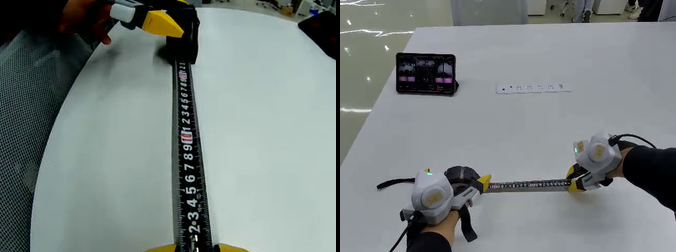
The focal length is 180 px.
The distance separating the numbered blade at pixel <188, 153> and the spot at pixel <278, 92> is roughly 6 inches.
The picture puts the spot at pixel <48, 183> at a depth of 6 inches.
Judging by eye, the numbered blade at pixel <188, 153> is 6 inches from the camera.
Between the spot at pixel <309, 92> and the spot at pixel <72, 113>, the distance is 13 inches.
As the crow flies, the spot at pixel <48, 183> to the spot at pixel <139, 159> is 5 inches.
